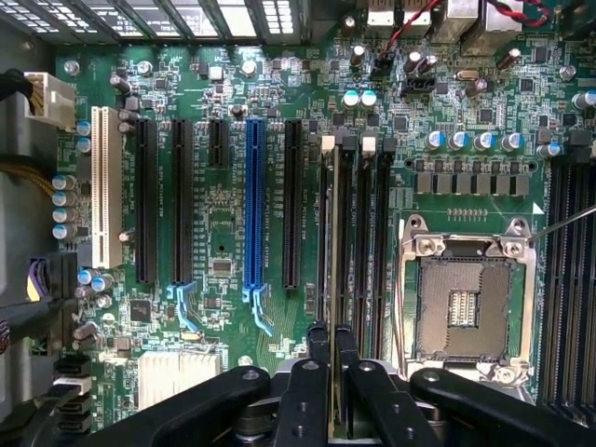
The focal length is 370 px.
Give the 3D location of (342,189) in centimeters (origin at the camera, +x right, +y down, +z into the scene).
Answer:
(2.4, -2.1, 20.0)

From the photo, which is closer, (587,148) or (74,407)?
(587,148)

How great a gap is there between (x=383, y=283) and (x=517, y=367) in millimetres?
89

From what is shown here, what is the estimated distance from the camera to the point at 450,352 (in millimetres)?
202

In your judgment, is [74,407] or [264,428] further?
[74,407]

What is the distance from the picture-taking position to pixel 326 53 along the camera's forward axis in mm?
199

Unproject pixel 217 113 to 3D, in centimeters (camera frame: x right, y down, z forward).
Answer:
(-4.4, -6.4, 20.3)

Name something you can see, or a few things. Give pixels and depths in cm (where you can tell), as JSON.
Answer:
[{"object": "glossy green motherboard", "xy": [223, 213], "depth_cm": 20.6}, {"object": "ram", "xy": [332, 242]}]

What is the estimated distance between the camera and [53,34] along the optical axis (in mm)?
194

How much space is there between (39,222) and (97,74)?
8.8cm

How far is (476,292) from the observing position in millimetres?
201

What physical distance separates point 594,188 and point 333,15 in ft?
0.546

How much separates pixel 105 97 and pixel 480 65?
0.679 ft

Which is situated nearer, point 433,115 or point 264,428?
point 264,428

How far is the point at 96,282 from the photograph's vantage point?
202 mm

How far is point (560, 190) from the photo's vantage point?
0.633 ft

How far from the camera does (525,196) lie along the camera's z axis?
0.650ft

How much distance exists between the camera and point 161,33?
0.191 m
